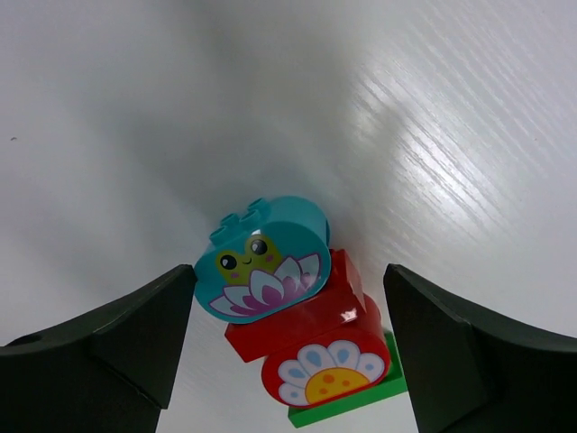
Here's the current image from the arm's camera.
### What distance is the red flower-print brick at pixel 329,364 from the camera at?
The camera is 159 millimetres from the red flower-print brick at pixel 329,364.

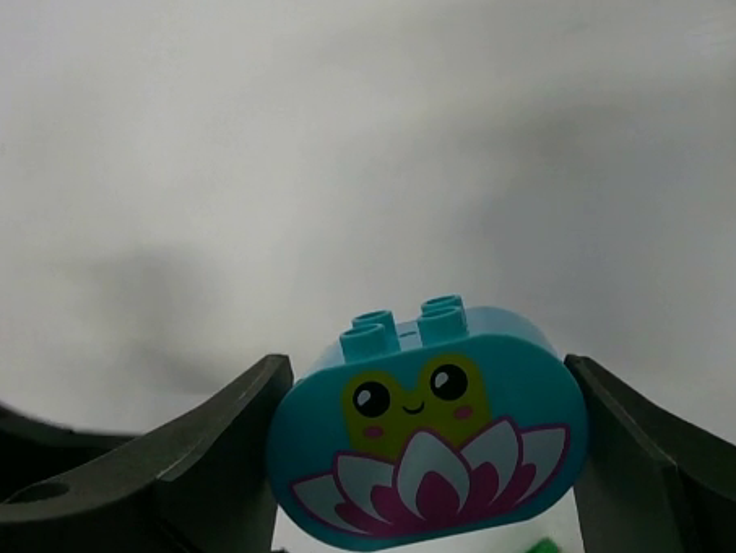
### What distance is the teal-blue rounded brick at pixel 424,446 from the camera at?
The camera is 116 millimetres from the teal-blue rounded brick at pixel 424,446.

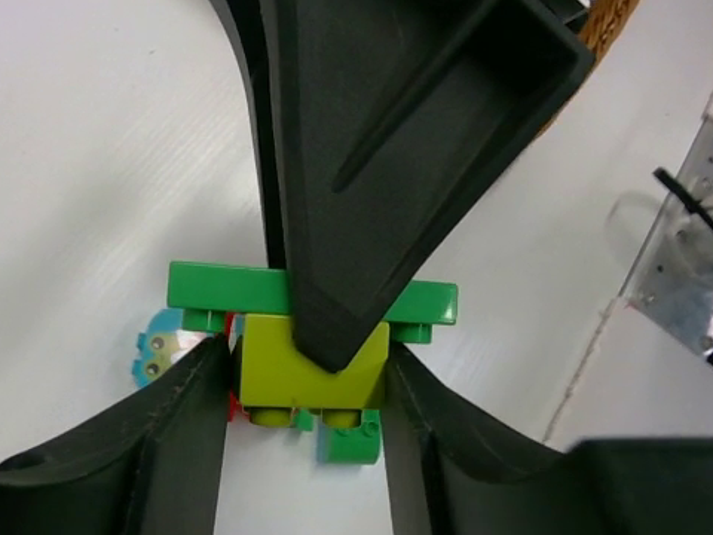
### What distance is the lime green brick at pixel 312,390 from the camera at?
The camera is 121 millimetres from the lime green brick at pixel 312,390.

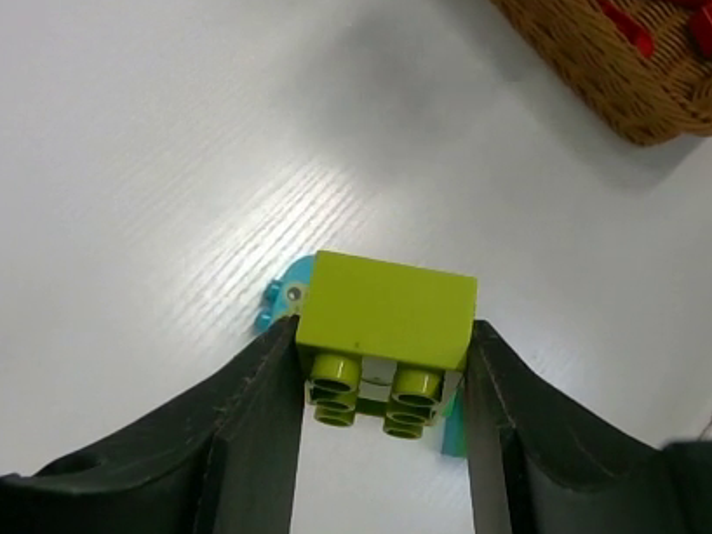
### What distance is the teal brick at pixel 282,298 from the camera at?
The camera is 350 millimetres from the teal brick at pixel 282,298.

